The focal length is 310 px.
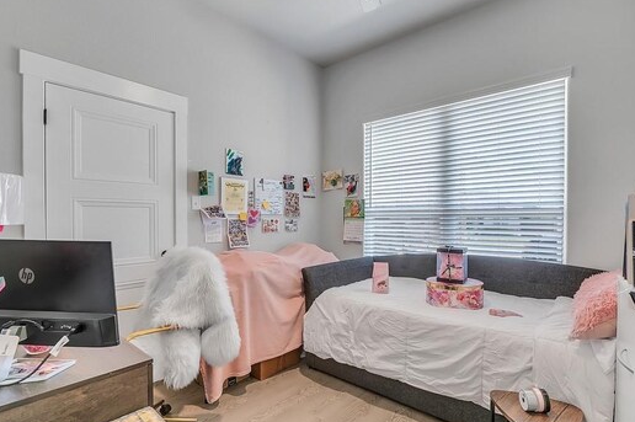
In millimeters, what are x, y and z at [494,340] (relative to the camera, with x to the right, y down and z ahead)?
(879, 645, 1502)

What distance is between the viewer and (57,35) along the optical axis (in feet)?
6.27

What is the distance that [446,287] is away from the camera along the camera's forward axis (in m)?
1.95

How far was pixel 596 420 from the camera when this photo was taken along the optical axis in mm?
1177

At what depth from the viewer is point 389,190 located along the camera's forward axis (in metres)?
3.05

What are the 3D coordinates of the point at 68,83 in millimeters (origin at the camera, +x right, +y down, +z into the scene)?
(-1464, -747, 1923)

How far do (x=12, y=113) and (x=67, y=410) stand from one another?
1.72 meters

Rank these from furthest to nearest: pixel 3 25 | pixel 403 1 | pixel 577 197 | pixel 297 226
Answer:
pixel 297 226 > pixel 403 1 > pixel 577 197 > pixel 3 25

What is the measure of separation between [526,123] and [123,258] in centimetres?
299

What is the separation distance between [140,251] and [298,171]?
5.46ft

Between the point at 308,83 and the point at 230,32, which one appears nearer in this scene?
the point at 230,32

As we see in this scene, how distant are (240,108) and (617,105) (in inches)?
107

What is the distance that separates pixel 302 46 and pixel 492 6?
5.50 ft

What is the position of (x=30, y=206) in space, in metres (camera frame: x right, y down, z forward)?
(-1.59, -0.02, 1.78)

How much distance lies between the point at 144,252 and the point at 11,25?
4.68 feet

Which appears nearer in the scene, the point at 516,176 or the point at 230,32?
the point at 516,176

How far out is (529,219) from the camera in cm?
225

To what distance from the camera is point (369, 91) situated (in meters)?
3.21

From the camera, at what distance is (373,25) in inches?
111

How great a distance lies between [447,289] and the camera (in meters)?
1.94

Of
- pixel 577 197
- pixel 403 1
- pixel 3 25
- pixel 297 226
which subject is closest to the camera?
pixel 3 25

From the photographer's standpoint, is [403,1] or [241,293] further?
[403,1]

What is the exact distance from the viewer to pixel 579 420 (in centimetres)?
116
